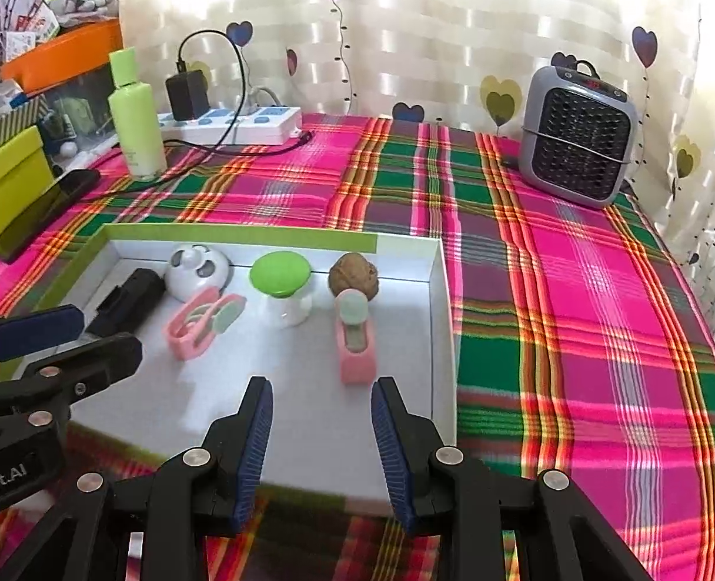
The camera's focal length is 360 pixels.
Which sits closer to the camera, point x=274, y=340 or point x=286, y=47, in this frame?
(A) point x=274, y=340
(B) point x=286, y=47
Answer: (A) point x=274, y=340
How do point x=363, y=127 and point x=592, y=437 compare, which is closer to the camera?
(A) point x=363, y=127
(B) point x=592, y=437
Answer: (B) point x=592, y=437
i need the depth for point x=221, y=314
(A) 396 mm
(B) 191 mm
Answer: (B) 191 mm
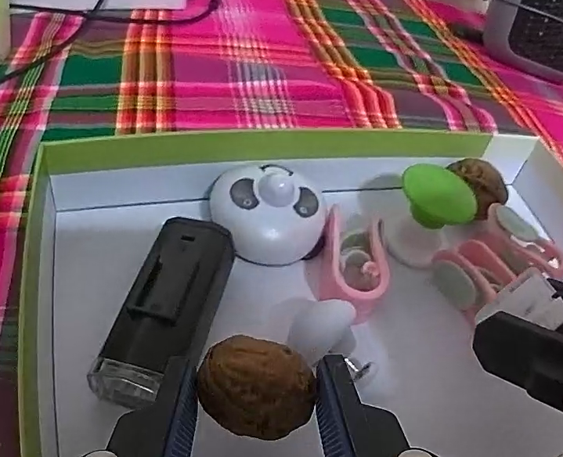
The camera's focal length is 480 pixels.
Which sits closer to the camera, point x=182, y=440 or point x=383, y=100, in this frame?
(A) point x=383, y=100
(B) point x=182, y=440
Answer: (B) point x=182, y=440
How do point x=241, y=116 and point x=466, y=134 compare, which is closer to the camera?
(A) point x=466, y=134
(B) point x=241, y=116
Answer: (A) point x=466, y=134
i need the depth for point x=386, y=183
(A) 675 mm
(B) 385 mm
(C) 219 mm
(D) 125 mm
Answer: (C) 219 mm
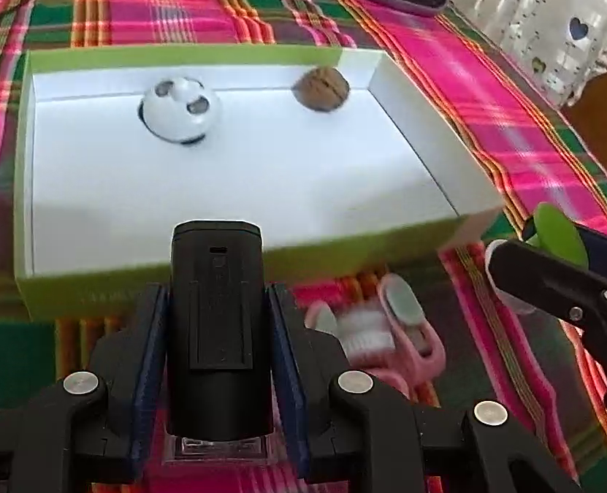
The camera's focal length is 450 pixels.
Which sits closer to the camera, point x=334, y=178 or point x=387, y=100, in this frame?
(A) point x=334, y=178
(B) point x=387, y=100
Answer: (A) point x=334, y=178
How do point x=442, y=252 and point x=546, y=36 compare, which is closer to the camera?
(A) point x=442, y=252
(B) point x=546, y=36
Answer: (A) point x=442, y=252
i need the depth for point x=500, y=448
(A) 67 mm
(B) 139 mm
Answer: (A) 67 mm
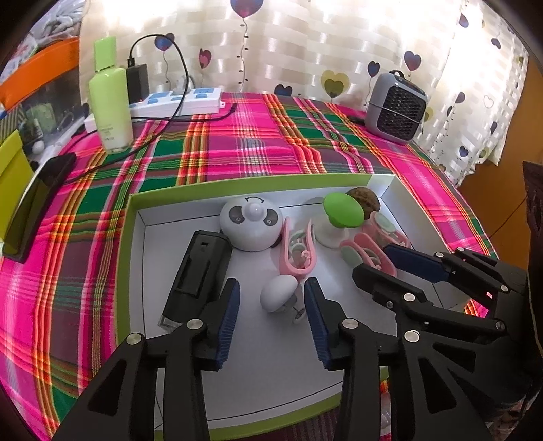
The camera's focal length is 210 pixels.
Which sits closer to the camera, point x=245, y=74 or point x=234, y=111, in this frame?
(A) point x=234, y=111
(B) point x=245, y=74
Answer: (A) point x=234, y=111
How do point x=221, y=73 and point x=242, y=144 compare, which is closer to the camera?
(A) point x=242, y=144
(B) point x=221, y=73
Answer: (A) point x=242, y=144
i need the depth for point x=351, y=178
(A) 350 mm
(B) 82 mm
(C) 40 mm
(D) 170 mm
Answer: (D) 170 mm
